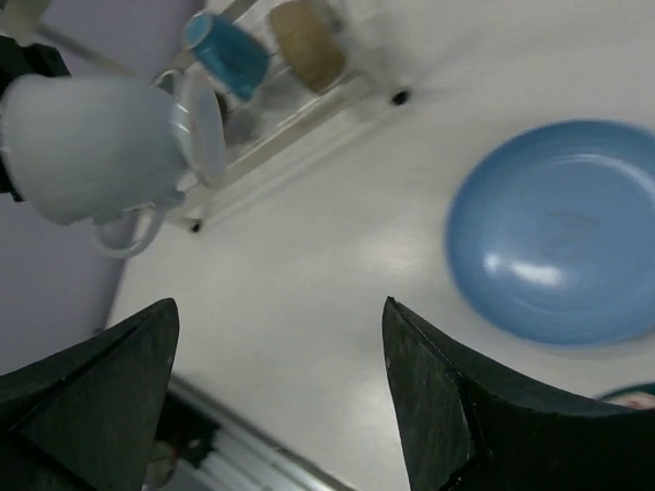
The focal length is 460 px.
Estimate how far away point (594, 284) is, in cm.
37.4
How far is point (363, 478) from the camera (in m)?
0.471
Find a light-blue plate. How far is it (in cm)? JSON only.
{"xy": [551, 238], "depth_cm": 40.5}
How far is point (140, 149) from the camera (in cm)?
23.6
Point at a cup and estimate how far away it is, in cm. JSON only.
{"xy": [232, 56], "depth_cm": 60.1}
